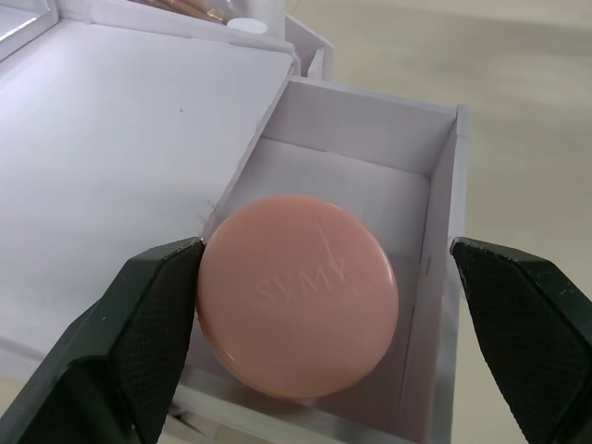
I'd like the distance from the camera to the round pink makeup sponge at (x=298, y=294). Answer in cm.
Around 8.5 cm.
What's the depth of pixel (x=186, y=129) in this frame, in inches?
Roughly 5.5 in.
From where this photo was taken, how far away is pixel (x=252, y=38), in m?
The depth is 0.176 m.
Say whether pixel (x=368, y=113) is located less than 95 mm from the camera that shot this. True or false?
false
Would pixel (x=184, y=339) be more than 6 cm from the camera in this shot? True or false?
true
